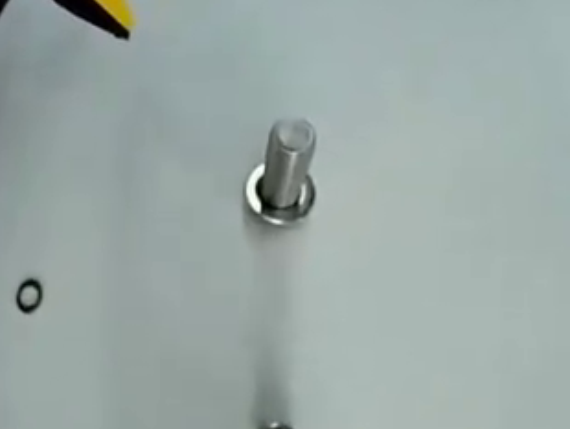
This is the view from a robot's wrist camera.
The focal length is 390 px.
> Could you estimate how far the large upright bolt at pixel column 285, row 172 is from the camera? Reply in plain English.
In this image, the depth of the large upright bolt at pixel column 285, row 172 is roughly 16.5 cm.
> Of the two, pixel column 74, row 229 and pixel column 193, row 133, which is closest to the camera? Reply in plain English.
Depth-wise, of pixel column 74, row 229 and pixel column 193, row 133, the nearer is pixel column 74, row 229.
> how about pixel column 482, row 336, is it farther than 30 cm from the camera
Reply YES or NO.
NO
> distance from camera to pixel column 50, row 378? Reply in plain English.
Measured from the camera, pixel column 50, row 378 is 16.2 cm away.
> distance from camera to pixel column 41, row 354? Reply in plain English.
Seen from the camera, pixel column 41, row 354 lies at a depth of 16.6 cm.
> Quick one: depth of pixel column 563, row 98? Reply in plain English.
The image puts pixel column 563, row 98 at a depth of 30.2 cm.
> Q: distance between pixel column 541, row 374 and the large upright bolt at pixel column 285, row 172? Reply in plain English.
The distance separating pixel column 541, row 374 and the large upright bolt at pixel column 285, row 172 is roughly 19.7 cm.
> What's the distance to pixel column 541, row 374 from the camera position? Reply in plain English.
The distance from the camera to pixel column 541, row 374 is 19.1 cm.
